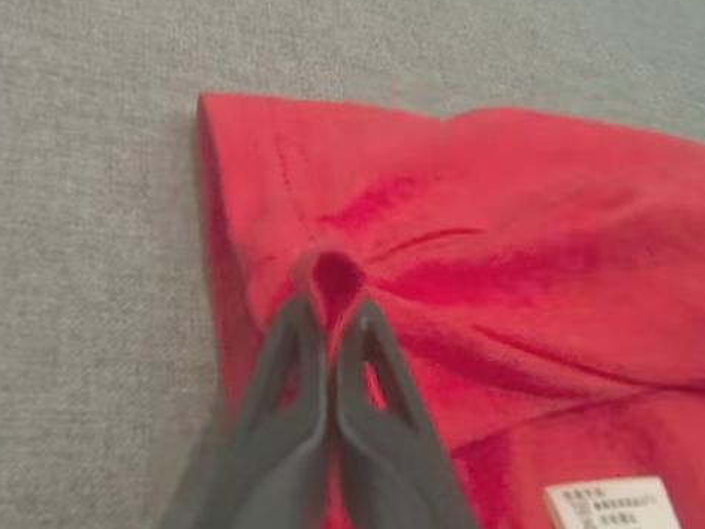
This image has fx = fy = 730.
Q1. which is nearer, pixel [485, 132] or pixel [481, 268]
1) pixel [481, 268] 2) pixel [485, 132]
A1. 1)

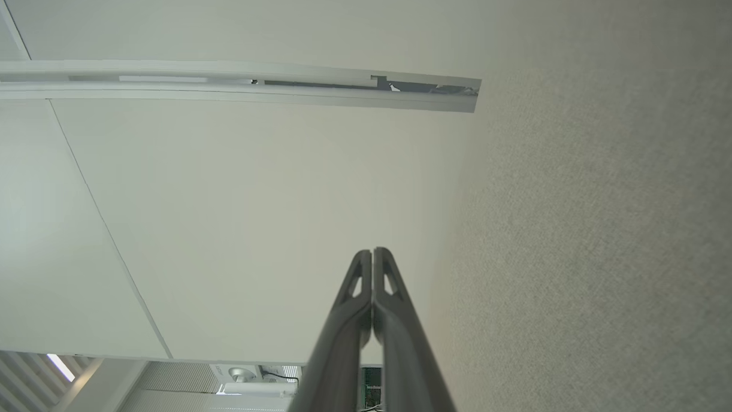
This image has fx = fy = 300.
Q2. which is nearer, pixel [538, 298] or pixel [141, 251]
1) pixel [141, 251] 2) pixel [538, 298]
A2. 2)

